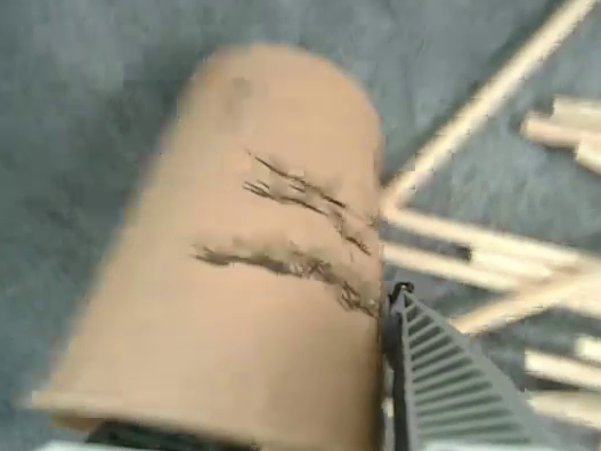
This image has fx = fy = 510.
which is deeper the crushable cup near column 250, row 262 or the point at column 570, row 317 point at column 570, row 317
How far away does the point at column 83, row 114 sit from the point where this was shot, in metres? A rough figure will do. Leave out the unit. 0.18
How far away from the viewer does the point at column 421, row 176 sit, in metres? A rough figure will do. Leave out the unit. 0.16
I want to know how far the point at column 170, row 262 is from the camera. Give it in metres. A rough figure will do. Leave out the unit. 0.10
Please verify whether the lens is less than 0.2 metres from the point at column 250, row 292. Yes.
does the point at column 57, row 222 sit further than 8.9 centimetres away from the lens Yes.
